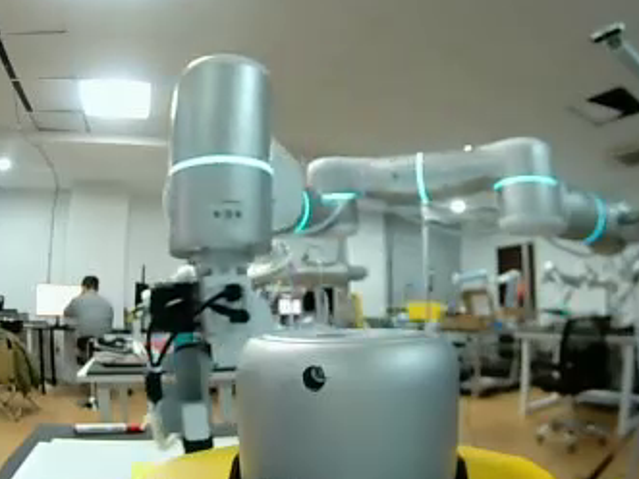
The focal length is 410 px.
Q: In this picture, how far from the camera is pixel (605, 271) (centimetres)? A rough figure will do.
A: 287 cm
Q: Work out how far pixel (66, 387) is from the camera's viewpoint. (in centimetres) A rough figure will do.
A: 392 cm
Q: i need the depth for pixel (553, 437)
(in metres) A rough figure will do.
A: 2.27 m
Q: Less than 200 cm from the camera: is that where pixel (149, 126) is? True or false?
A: False
